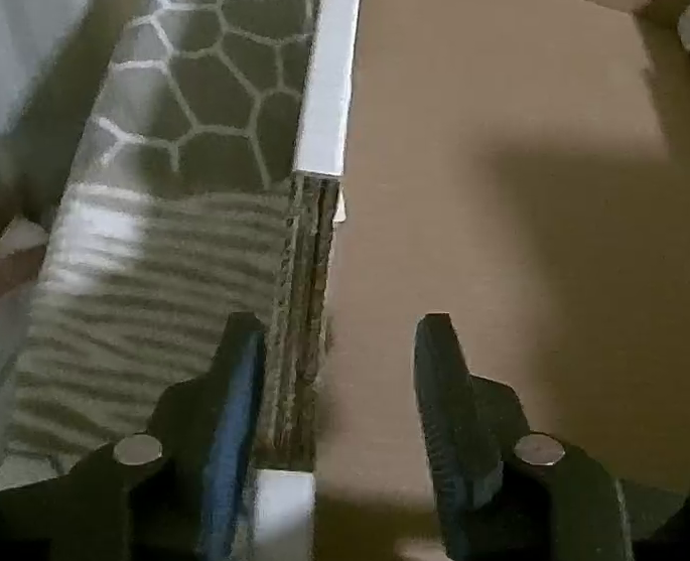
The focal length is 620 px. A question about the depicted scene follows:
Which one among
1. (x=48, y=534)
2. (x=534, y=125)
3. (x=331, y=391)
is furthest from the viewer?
(x=534, y=125)

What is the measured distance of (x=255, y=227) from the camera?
7.17 inches

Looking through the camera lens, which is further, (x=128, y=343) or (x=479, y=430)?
(x=128, y=343)

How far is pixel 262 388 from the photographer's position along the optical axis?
105mm

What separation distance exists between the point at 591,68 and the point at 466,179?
85mm

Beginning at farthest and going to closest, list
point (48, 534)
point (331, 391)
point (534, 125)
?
point (534, 125) → point (331, 391) → point (48, 534)

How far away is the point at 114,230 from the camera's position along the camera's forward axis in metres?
0.176

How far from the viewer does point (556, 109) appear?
21.2 cm

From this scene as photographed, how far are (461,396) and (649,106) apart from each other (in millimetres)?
187

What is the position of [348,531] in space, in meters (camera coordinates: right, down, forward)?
(0.001, 0.062, 0.145)

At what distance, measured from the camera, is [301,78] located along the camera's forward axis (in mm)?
208

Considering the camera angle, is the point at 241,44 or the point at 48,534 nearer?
the point at 48,534

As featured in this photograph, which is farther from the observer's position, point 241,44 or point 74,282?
point 241,44

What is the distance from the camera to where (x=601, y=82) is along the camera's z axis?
8.75 inches

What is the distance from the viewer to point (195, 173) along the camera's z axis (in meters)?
0.187

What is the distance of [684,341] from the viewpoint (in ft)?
0.591

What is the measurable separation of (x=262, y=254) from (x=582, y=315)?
9.7 centimetres

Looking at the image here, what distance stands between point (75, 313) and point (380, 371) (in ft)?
0.281

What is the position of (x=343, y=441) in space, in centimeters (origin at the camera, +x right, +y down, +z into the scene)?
(0.0, 4.1, 15.3)

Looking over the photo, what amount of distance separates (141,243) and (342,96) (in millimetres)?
84

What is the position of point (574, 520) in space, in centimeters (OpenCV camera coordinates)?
(2.7, 3.0, 6.7)

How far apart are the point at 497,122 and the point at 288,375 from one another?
0.443ft

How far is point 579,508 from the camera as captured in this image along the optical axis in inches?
2.73
